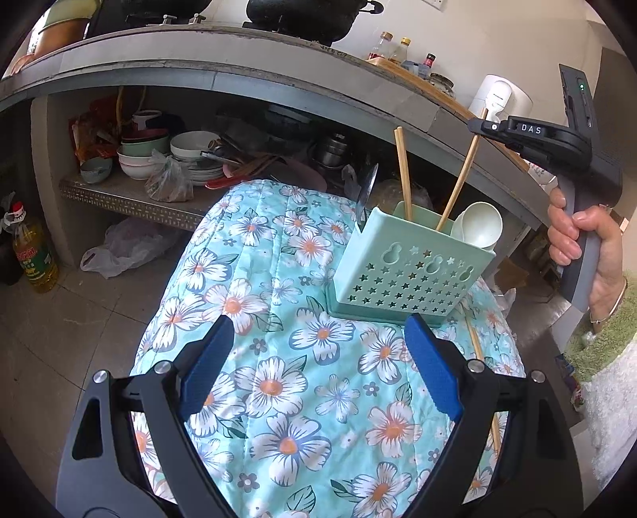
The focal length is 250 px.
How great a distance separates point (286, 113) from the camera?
2.229 feet

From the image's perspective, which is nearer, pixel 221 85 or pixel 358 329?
pixel 358 329

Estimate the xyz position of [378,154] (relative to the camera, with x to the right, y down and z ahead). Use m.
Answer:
(0.219, -0.368, 0.845)

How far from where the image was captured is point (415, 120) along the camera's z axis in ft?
1.122

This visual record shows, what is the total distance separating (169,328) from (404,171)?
0.304m

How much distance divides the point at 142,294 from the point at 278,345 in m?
0.723

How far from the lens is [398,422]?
0.661 feet

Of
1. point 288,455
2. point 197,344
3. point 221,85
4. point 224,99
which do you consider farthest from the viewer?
point 224,99

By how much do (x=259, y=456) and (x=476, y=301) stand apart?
0.460 metres

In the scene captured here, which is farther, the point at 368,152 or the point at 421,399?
the point at 368,152

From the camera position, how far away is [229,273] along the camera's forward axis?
0.893ft

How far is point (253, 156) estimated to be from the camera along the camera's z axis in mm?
624

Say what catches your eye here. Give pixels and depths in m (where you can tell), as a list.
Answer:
- loose chopstick (476, 343): 0.320 m
- pale green utensil holder (410, 271): 0.261 m
- pale spoon (480, 225): 0.268 m
- cluttered shelf (131, 195): 0.491 m
- tiled floor (60, 319)
- knife blade (364, 193): 0.254 m

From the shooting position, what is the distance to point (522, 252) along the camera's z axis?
3283 millimetres

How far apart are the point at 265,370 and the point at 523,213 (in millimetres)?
733

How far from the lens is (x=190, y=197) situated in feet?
1.838

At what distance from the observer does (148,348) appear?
18.3cm

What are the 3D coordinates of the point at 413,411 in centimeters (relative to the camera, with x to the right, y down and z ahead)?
(10.3, 17.5, 21.7)
